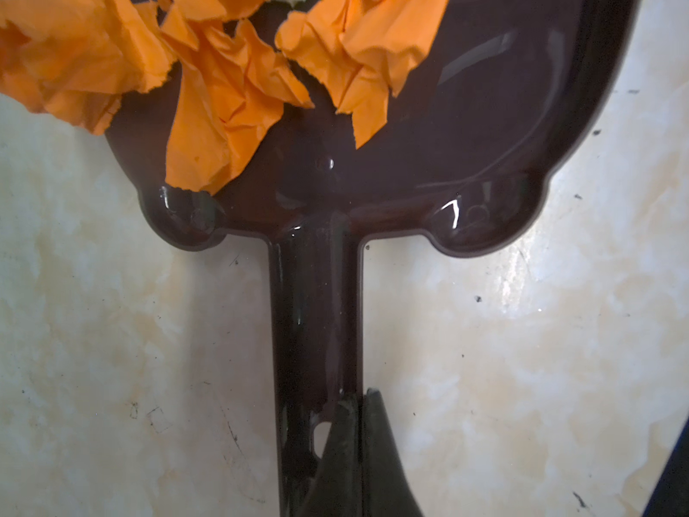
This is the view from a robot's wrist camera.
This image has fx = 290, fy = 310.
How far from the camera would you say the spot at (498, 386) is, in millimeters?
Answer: 121 mm
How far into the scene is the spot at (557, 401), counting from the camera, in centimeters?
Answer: 11.8 cm
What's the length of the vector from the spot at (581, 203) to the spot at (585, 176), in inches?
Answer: 0.4 in
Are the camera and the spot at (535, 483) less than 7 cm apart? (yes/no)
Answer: No
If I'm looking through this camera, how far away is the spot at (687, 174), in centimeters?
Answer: 9.2 cm
